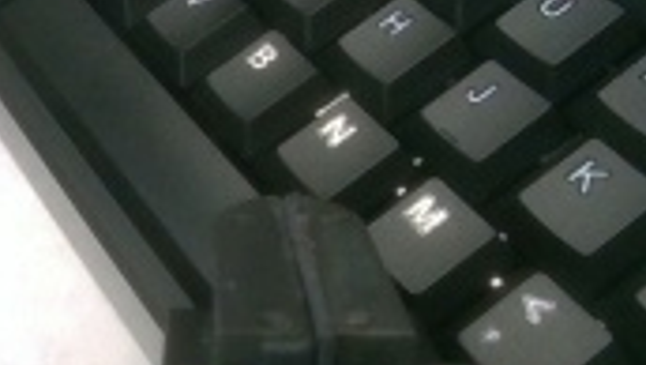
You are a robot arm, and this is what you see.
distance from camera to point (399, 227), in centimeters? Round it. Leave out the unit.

11

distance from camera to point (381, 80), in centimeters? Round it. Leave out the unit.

12

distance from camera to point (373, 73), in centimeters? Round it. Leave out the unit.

13

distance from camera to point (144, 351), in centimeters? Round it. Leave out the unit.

13

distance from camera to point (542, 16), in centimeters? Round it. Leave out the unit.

13

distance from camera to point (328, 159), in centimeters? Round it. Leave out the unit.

12

